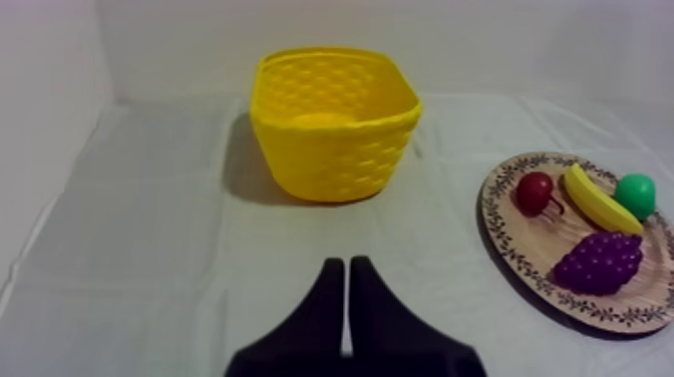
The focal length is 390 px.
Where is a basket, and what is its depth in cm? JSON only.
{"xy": [335, 107], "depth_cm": 60.8}
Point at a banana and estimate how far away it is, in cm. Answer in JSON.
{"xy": [605, 211], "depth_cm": 41.4}
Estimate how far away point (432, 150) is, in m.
0.558
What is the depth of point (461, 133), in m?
0.599
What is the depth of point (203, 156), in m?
0.528
